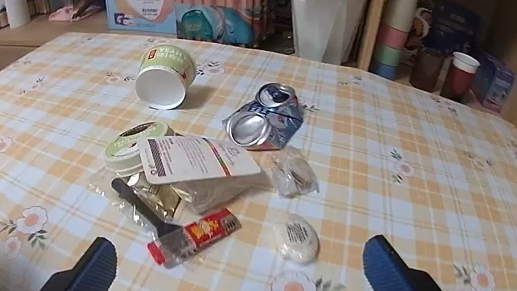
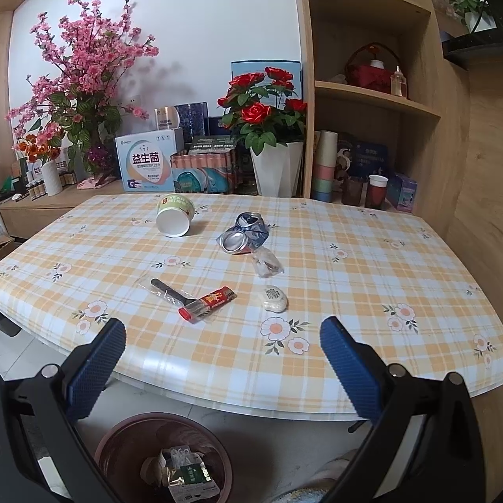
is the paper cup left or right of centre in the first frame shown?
Left

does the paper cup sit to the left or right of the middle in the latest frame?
Left

